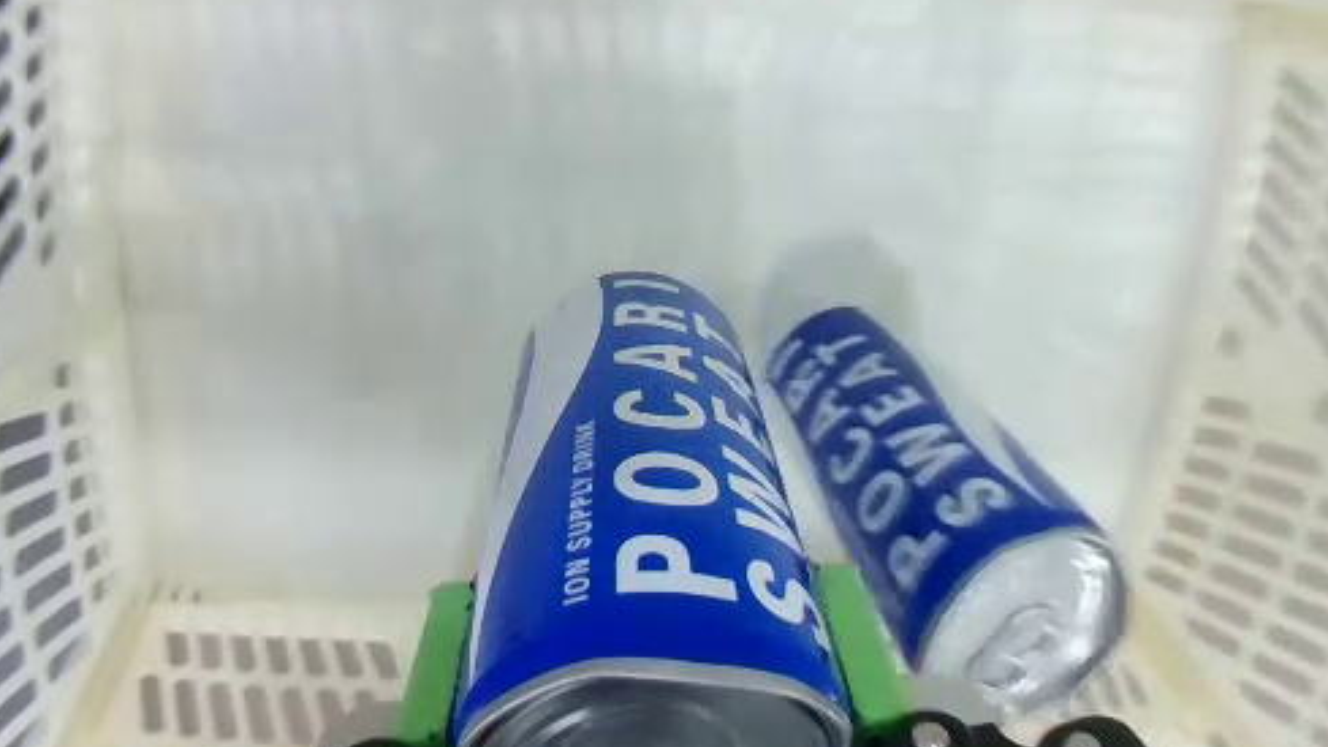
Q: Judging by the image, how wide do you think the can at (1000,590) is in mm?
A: 45
